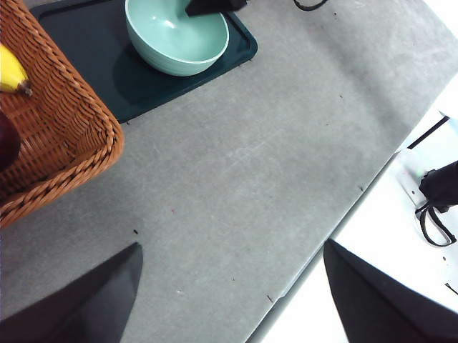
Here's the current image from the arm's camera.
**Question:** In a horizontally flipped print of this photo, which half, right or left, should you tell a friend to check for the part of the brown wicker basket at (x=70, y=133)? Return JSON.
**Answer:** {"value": "right"}

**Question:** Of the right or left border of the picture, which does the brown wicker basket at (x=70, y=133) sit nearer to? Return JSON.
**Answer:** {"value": "left"}

